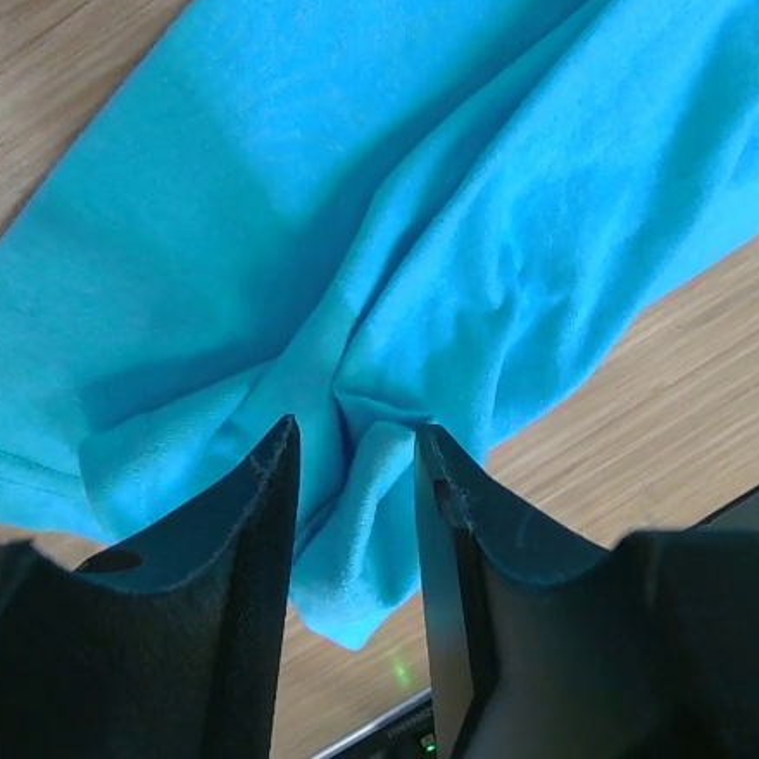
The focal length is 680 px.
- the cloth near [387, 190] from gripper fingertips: 5.5 cm
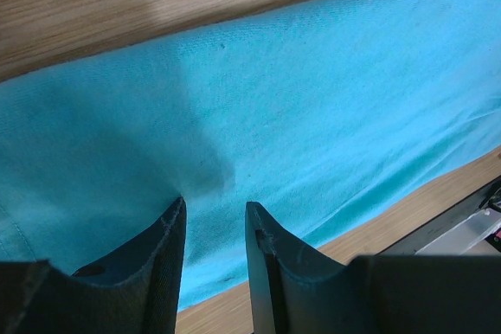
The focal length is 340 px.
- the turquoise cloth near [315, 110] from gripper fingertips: 6.1 cm
